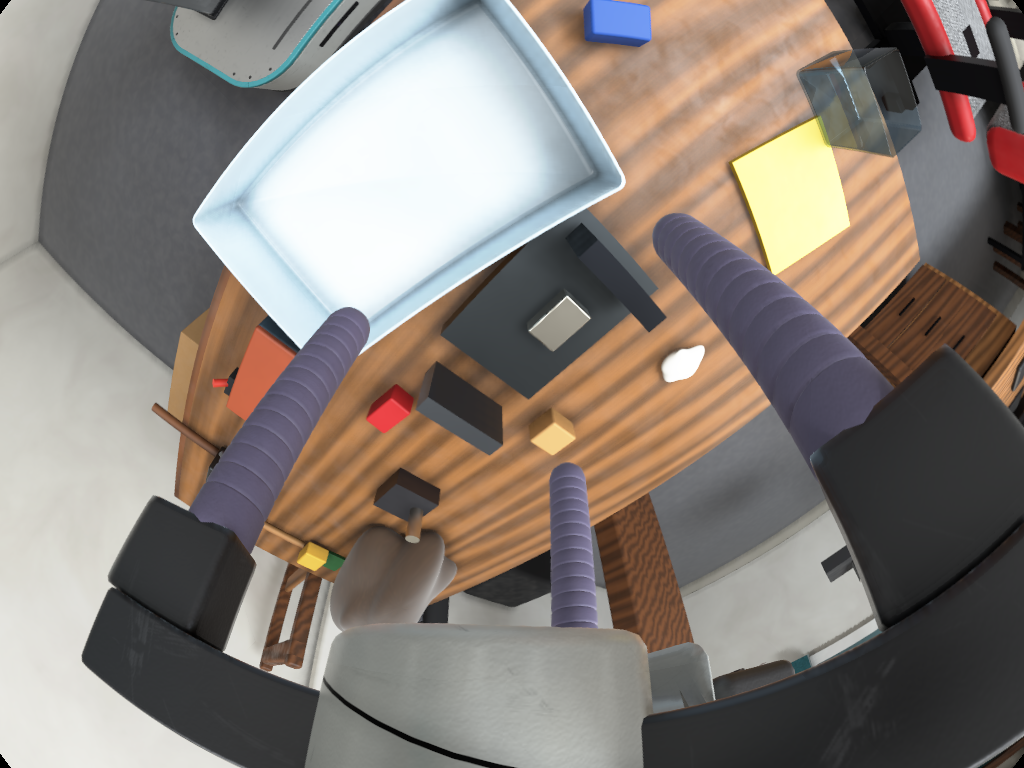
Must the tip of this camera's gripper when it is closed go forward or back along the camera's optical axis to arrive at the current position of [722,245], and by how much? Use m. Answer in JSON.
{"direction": "back", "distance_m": 0.069}

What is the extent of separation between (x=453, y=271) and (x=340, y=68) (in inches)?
7.76

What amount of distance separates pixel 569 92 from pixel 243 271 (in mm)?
298

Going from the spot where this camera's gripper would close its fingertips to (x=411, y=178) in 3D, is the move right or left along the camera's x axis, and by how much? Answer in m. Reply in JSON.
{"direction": "left", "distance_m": 0.094}

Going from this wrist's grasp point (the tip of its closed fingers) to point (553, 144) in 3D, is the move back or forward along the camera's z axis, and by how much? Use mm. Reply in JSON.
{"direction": "forward", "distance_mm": 138}

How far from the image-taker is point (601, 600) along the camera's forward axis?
92.44 inches

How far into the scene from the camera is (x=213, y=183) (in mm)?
851

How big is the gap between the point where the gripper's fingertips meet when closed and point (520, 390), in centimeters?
26.6

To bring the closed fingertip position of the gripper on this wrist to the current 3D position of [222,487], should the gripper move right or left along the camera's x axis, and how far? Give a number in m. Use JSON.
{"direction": "left", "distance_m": 0.066}

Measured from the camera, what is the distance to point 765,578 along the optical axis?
2.156m

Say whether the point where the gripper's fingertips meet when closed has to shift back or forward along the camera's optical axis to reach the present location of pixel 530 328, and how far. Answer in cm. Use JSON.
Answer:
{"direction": "forward", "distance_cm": 20.3}

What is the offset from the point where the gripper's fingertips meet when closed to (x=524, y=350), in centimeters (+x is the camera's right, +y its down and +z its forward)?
(0.6, -2.2, 23.6)

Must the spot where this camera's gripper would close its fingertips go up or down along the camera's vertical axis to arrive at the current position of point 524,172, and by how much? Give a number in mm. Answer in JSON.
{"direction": "up", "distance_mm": 170}

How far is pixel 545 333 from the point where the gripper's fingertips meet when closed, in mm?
210

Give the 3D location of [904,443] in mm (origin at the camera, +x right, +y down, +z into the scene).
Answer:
(42, 6, 25)

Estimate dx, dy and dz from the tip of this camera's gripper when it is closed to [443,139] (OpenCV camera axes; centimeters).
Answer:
(-6.4, -19.5, 13.2)

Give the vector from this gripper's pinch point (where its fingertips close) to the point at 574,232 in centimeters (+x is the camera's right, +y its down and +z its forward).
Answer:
(4.7, -11.7, 16.1)

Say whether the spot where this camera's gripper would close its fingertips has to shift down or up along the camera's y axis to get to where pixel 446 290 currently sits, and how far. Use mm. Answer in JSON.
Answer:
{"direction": "up", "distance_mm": 60}

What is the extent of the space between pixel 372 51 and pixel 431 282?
0.212 metres

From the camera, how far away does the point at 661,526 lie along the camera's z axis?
2008mm
